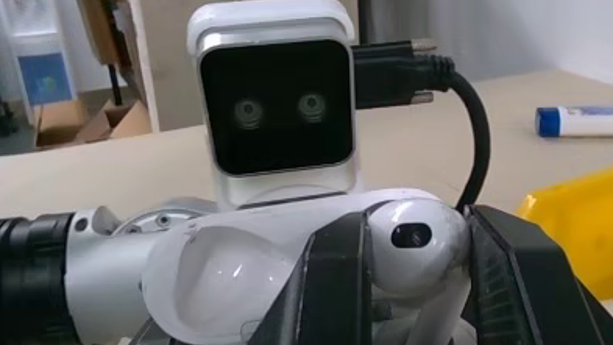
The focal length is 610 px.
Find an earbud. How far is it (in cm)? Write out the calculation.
Location: (418, 233)
Edges: (416, 198), (423, 292)
Size in pixels = sqrt((423 - 416)**2 + (292 - 198)**2) = 94 px
Actual size ~ 1.5 cm
Distance = focal length * actual size / size in pixels = 610 * 1.5 / 94 = 9.7 cm
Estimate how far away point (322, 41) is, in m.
0.16
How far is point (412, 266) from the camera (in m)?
0.09
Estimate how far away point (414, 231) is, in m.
0.10
